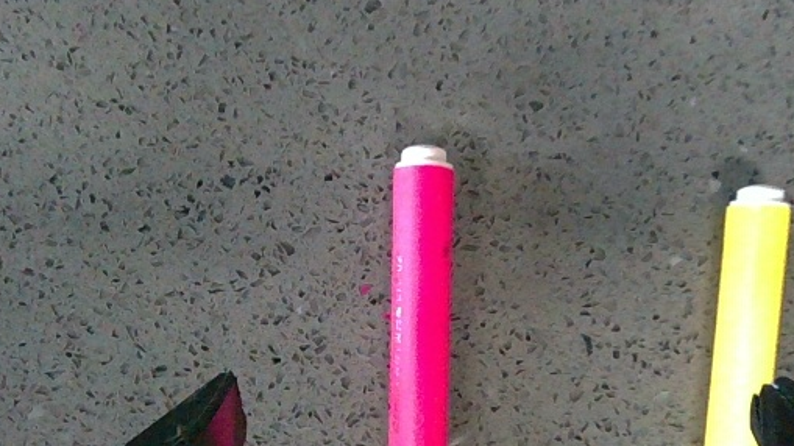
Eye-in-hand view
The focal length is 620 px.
Operator: How far is the pink pen at (425, 176) laterally from where the fingertips are? No need to be exact.
Robot: left: 11 millimeters
Operator: From the gripper's perspective, how far above or below its aim is the pink pen at (425, 176)? No need to be exact.
Robot: up: 10 millimeters
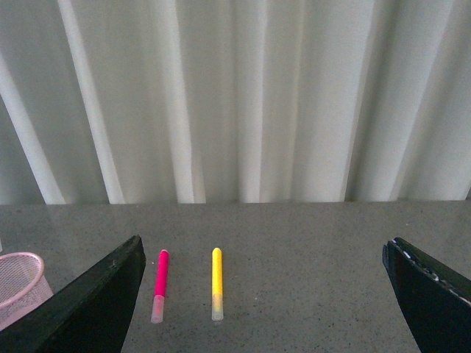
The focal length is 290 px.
Operator: How far is the pink pen at (163, 268) laterally from where the fingertips are?
[A] left: 125 millimeters
[B] right: 125 millimeters
Robot: [A]
Operator: From the gripper's perspective, how far above or below its aim is the pink pen at (163, 268)?
[A] up: 285 millimeters
[B] down: 285 millimeters
Robot: [B]
